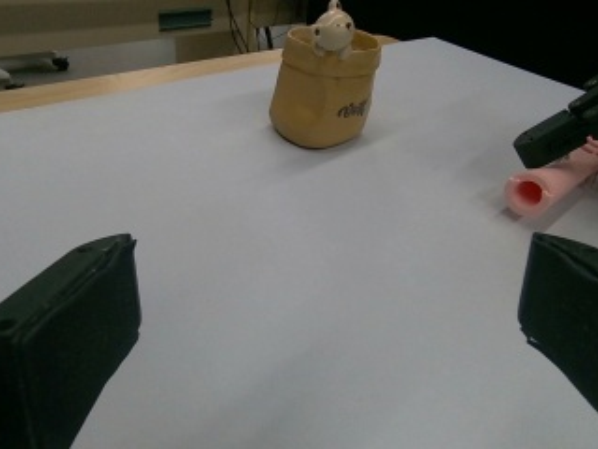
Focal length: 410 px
### Range to the point at (103, 290)? In millimetres, please. Roughly is fine. Tell me briefly.
Roughly 72 mm.

### Which lies at a shorter distance from the camera: the point at (307, 176) or the point at (333, 240)? Tell me briefly.
It's the point at (333, 240).

### camera distance: the point at (363, 259) less than the point at (144, 75)? True or false?
True.

### How long would a straight line from the point at (307, 176) to the point at (363, 259) be? In millimetres, please. Roughly is fine. Tell me briefly.
About 88 mm, straight-line.

### how far is the point at (103, 290) from the point at (200, 395) in real life
In millimetres, please. Roughly is fine. Tell me briefly.
Roughly 108 mm in a straight line.

### How far apart are the point at (333, 240) and the point at (144, 75) in real space, point to point? In millimetres, please. Roughly is fine. Tell me briefly.
My estimate is 338 mm.

### Depth estimate for the point at (344, 159), please. In millimetres, please. Roughly is fine. Tell me briefly.
The point at (344, 159) sits about 327 mm away.

### What's the depth of the point at (200, 395) in this frame? In millimetres, please. Roughly is fine. Tell me briefly.
Maybe 164 mm.

